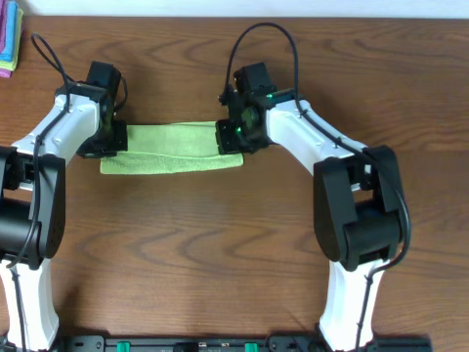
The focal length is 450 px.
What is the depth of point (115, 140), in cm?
86.6
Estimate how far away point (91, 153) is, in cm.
86.1
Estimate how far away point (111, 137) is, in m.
0.838
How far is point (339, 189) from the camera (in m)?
0.511
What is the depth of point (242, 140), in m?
0.837
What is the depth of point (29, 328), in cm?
63.4
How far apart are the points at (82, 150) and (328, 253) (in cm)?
50.3
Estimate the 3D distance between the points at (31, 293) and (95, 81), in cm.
36.6
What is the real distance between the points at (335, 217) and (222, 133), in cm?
38.2
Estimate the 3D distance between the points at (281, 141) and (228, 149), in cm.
19.7
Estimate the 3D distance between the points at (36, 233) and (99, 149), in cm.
35.6
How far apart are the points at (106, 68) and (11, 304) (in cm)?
40.8
